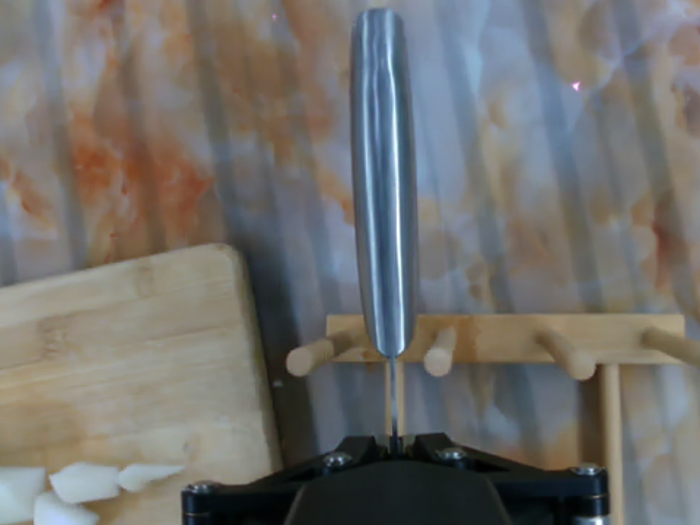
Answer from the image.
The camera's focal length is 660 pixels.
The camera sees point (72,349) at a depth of 32.3 centimeters.
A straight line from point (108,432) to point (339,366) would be 11.1 centimeters long.
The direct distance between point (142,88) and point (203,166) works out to 5.2 centimeters.
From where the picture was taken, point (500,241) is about 30.6 centimeters away.
